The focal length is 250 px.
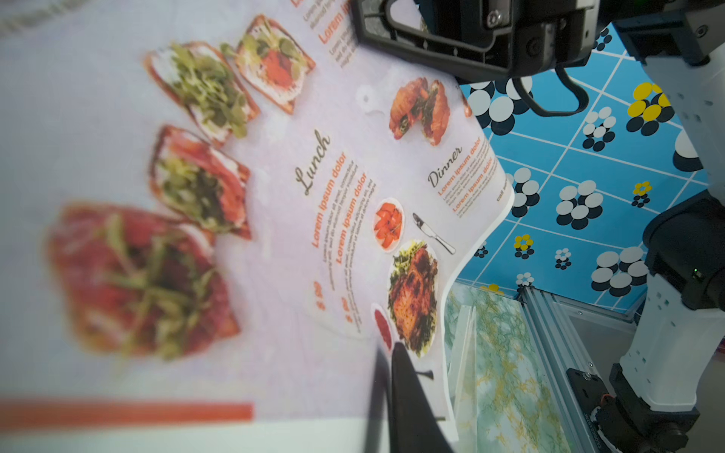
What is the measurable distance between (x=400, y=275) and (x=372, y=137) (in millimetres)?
68

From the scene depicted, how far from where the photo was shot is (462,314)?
0.591 m

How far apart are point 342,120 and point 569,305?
2.798 ft

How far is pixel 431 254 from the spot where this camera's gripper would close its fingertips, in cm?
7.9

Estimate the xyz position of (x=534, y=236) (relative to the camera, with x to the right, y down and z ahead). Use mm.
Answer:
(404, 55, 643)

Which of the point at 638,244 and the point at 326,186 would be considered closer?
the point at 326,186

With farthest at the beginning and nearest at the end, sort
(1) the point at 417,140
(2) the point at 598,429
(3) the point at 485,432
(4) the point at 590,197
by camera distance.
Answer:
(4) the point at 590,197, (2) the point at 598,429, (3) the point at 485,432, (1) the point at 417,140

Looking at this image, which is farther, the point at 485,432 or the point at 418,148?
the point at 485,432

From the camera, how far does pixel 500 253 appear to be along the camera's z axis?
0.681 meters

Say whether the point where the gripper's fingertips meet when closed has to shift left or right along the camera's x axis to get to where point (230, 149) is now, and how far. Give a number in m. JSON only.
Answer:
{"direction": "left", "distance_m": 0.038}

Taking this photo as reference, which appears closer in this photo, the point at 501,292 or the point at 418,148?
the point at 418,148

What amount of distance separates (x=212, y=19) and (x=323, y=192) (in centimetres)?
5.6

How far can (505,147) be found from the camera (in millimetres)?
552

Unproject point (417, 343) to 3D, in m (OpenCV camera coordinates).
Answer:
(0.023, 0.066, 0.137)

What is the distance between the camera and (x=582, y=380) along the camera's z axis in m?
0.508

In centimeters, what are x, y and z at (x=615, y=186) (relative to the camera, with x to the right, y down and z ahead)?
(52.8, -5.4, 55.5)

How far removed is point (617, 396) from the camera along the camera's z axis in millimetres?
419

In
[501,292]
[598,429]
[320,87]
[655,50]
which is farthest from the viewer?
[501,292]

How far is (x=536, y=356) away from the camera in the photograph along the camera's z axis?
54.2cm

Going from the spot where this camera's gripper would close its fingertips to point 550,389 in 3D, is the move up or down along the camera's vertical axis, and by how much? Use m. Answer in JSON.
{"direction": "down", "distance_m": 0.270}

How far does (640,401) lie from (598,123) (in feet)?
1.472

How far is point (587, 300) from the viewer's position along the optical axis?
0.708m

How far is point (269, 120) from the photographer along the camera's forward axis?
0.080 metres

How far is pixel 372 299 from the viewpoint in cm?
11.3

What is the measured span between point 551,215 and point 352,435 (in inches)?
27.64

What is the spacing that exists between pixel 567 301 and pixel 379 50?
85.4 centimetres

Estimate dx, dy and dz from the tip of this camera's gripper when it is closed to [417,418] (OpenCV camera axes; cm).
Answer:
(1.0, -0.3, -3.3)
